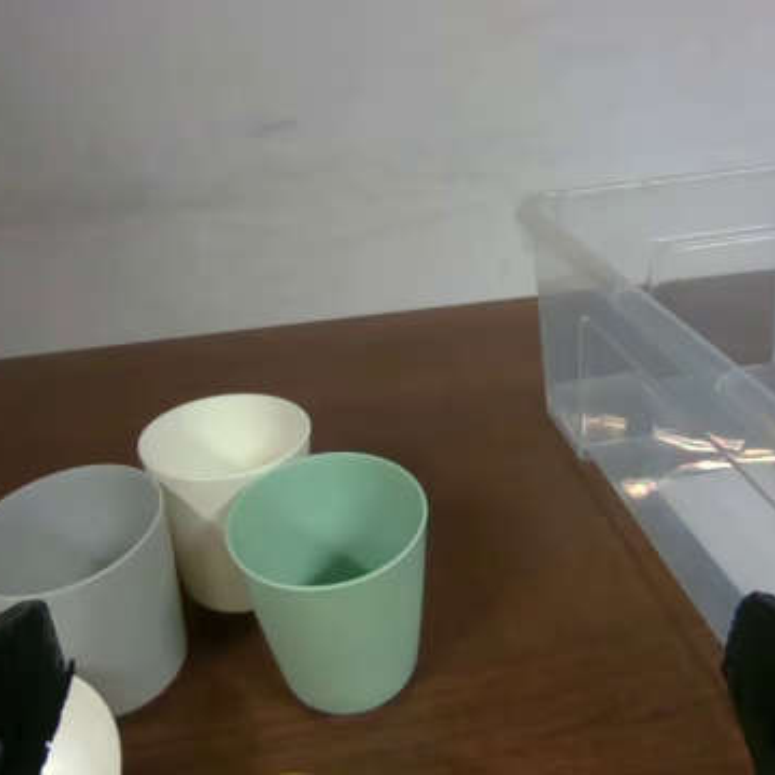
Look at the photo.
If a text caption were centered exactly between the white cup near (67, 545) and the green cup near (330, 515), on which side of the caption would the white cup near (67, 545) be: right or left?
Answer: Left.
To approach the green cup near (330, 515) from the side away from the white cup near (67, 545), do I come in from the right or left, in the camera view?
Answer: Right.
